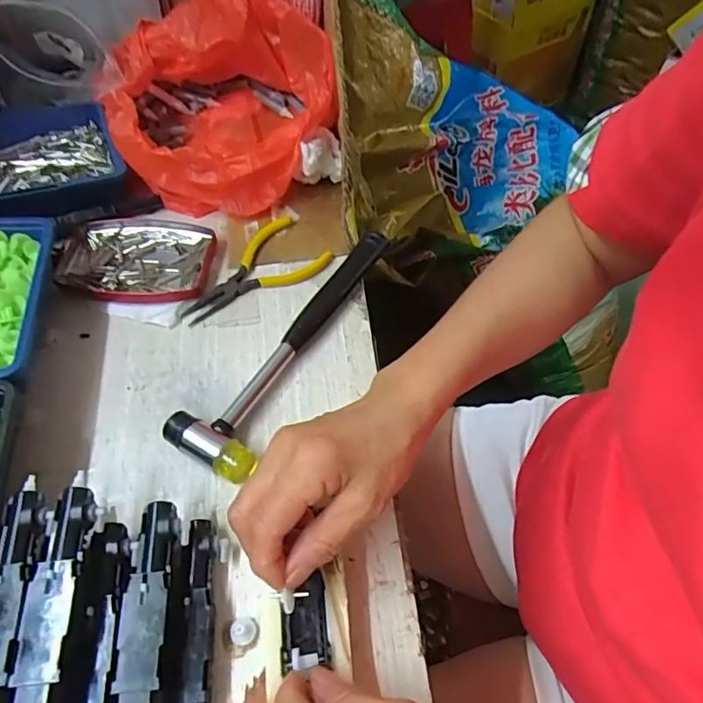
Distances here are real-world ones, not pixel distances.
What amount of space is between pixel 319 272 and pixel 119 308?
6.41 inches

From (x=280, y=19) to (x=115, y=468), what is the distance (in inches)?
16.03

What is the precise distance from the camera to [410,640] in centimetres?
28.8

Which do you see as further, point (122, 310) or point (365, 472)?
point (122, 310)

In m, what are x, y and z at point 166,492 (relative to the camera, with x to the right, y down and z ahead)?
(-0.120, 0.091, 0.336)

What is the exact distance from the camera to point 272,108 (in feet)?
1.80

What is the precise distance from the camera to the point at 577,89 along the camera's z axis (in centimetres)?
156.1

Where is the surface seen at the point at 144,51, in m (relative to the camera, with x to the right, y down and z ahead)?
(-0.197, -0.285, 0.502)

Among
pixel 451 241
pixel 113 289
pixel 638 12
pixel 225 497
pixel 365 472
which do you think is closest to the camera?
pixel 365 472

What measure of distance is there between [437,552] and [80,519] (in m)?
0.32

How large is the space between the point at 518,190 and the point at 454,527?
1.771 ft

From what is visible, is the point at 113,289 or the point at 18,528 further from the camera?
the point at 113,289

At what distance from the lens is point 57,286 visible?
42.5 cm

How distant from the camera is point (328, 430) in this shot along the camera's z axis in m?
0.25

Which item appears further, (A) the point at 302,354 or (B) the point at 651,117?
(A) the point at 302,354

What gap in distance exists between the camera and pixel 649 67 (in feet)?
4.55

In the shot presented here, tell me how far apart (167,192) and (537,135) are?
0.64 m

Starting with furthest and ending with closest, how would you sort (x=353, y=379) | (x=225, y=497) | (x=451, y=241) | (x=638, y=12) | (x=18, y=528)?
(x=638, y=12)
(x=451, y=241)
(x=353, y=379)
(x=225, y=497)
(x=18, y=528)

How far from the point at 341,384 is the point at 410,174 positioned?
60.4 centimetres

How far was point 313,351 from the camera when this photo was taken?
0.39 m

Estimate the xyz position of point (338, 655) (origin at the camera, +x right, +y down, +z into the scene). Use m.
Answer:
(-0.007, 0.155, 0.266)

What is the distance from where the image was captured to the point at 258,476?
253mm

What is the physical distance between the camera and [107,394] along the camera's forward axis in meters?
0.38
